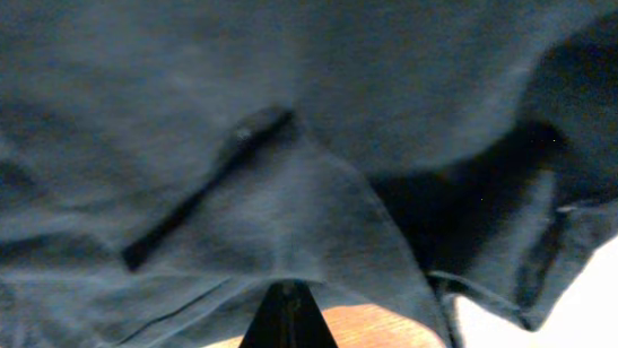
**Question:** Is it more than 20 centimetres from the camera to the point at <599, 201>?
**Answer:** no

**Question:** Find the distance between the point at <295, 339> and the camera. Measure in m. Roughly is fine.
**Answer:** about 0.07 metres

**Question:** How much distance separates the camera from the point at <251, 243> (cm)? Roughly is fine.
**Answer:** about 9 centimetres

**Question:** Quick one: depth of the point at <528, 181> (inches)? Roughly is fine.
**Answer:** about 3 inches

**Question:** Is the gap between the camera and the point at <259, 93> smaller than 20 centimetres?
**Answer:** yes

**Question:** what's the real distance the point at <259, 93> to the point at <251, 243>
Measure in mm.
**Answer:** about 39 millimetres

